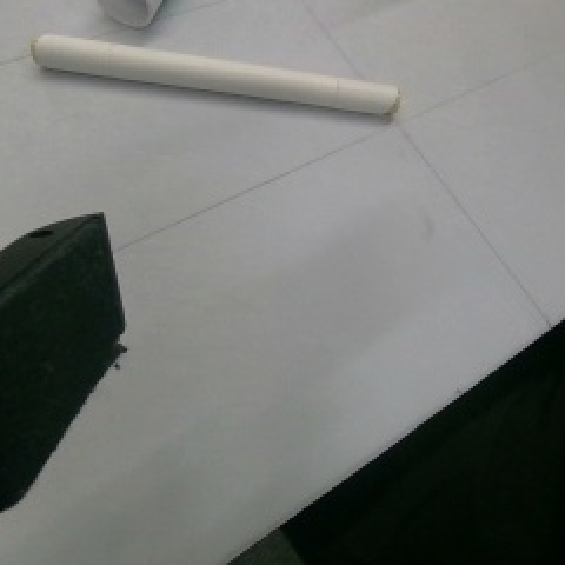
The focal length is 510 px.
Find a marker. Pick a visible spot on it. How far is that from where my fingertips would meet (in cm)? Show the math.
Where the fingertips would meet: pixel (352, 260), depth ≈ 10.8 cm
Marker: pixel (215, 76), depth ≈ 20.5 cm
Forward = object depth − fingertip depth = 20.5 − 10.8 = 9.7 cm
Right of the fingertips ≈ -5.1 cm
Down from the fingertips ≈ -7.9 cm
Total distance = √(forward² + right² + down²) = √(9.7² + (-5.1)² + (-7.9)²) = 13.5 cm
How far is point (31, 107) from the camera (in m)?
0.193
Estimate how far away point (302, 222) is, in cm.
19.7
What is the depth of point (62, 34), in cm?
20.8
